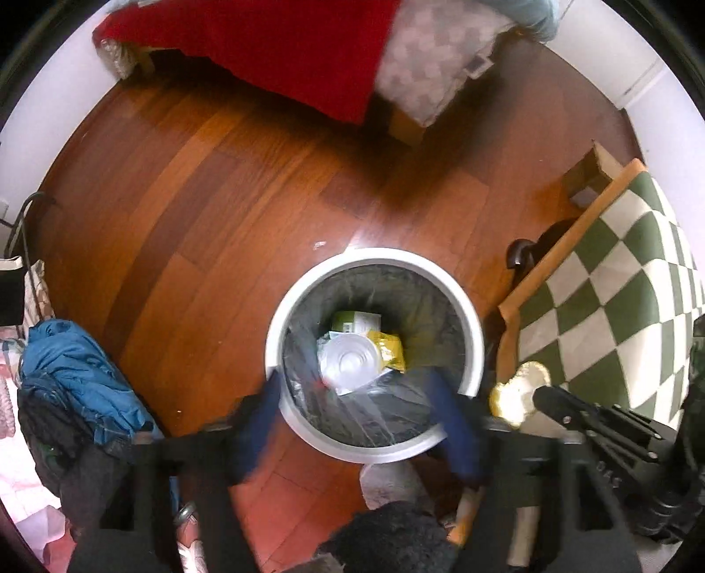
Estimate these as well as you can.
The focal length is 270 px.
Ranking the surface at (442, 90) and the surface at (241, 149) by distance from the camera, which comes out farther?
[1] the surface at (442, 90)
[2] the surface at (241, 149)
2
Depth reading at the surface at (299, 405)?
[1] 2931 mm
[2] 612 mm
[3] 280 mm
[4] 1339 mm
3
Is the surface at (458, 334) more distant from the camera than 500 mm?
[1] Yes
[2] No
2
Please report the distance between the lens and the surface at (446, 182).
[1] 622 mm
[2] 1716 mm
[3] 1033 mm
[4] 375 mm
1
Straight-line distance, the surface at (241, 149) to the surface at (427, 78)?
[1] 974 mm
[2] 1890 mm
[3] 502 mm
3
In three-dimensional space, how far apart are the surface at (446, 182) and the surface at (458, 334)?
[1] 471 mm
[2] 221 mm
1
closer to camera: the surface at (444, 258) or the surface at (427, 78)?
[1] the surface at (444, 258)
[2] the surface at (427, 78)
2
